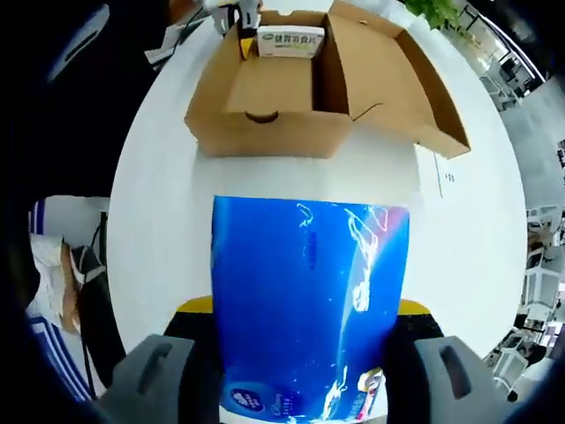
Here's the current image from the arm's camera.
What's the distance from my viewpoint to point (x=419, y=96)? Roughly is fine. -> 18 cm
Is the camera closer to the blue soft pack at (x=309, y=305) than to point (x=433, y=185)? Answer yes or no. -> yes
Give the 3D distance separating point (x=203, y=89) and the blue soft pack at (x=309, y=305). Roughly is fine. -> 22 cm
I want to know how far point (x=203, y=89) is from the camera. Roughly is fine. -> 15 cm
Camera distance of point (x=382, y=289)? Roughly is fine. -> 6 cm
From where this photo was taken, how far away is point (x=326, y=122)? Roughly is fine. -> 15 cm
